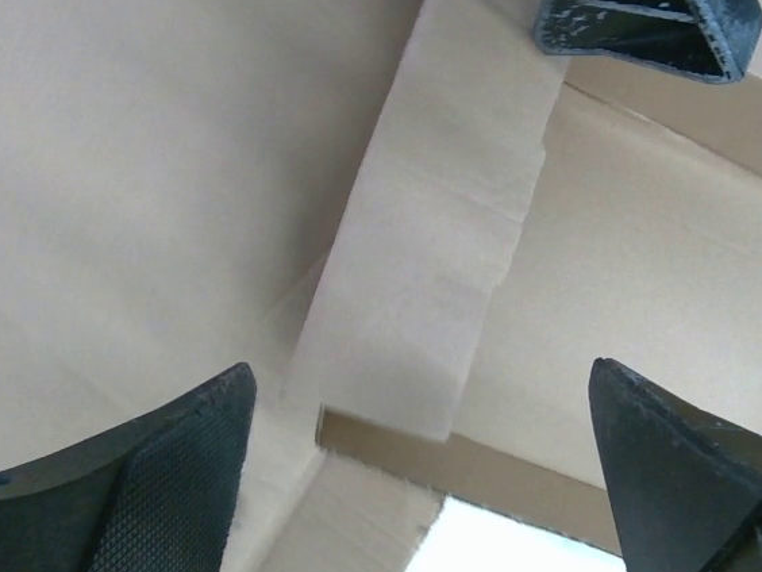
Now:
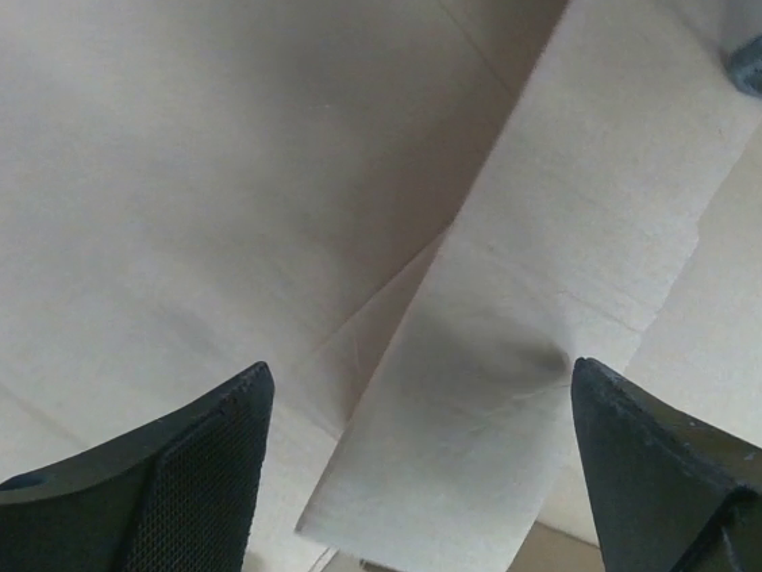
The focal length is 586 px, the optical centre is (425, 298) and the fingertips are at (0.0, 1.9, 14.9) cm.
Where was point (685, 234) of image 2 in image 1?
[534, 150]
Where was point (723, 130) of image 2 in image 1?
[540, 79]
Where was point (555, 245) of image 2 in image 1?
[441, 161]
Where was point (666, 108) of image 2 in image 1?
[497, 64]
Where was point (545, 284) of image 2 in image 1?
[441, 189]
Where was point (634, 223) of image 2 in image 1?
[494, 142]
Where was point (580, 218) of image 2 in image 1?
[453, 141]
